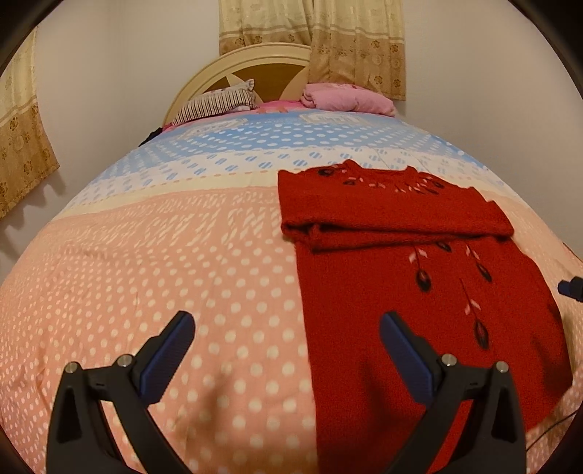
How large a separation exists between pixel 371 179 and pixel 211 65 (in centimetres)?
174.3

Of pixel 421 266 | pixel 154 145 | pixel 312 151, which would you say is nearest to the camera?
pixel 421 266

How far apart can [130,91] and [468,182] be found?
239.4 centimetres

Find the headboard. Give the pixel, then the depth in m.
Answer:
(255, 69), 1.283 m

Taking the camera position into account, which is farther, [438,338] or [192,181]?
[192,181]

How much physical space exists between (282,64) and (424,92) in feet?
4.140

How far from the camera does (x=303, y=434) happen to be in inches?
4.55

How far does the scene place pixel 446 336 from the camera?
14.3 cm

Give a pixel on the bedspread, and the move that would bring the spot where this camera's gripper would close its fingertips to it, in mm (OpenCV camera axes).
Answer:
(164, 255), offset (-153, -29, 125)

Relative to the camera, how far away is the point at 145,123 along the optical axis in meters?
1.495

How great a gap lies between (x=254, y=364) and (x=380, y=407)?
0.100m

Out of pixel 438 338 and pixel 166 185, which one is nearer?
pixel 438 338

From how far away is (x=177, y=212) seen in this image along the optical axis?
1.092 ft

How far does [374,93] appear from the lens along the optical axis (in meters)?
1.092

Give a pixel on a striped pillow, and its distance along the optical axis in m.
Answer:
[215, 104], 1.246 m

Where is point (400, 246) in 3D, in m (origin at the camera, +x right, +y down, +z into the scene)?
(0.127, -0.005, 0.224)

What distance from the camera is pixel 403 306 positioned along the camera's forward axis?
0.171 metres

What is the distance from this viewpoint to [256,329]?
179 mm

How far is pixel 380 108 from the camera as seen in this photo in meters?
1.081

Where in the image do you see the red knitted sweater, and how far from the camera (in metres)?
(419, 277), 0.189 metres

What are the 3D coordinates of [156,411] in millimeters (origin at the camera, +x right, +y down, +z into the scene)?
(-102, 127, 123)
